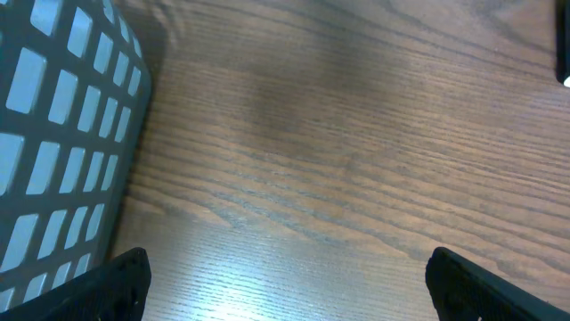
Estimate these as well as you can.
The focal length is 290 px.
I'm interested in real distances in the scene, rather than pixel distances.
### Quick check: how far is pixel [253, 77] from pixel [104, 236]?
The distance from pixel [253, 77] to pixel [104, 236] is 0.18 m.

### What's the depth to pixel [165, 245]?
Pixel [165, 245] appears at a camera distance of 0.25 m.

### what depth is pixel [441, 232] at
The photo places pixel [441, 232] at a depth of 0.26 m.

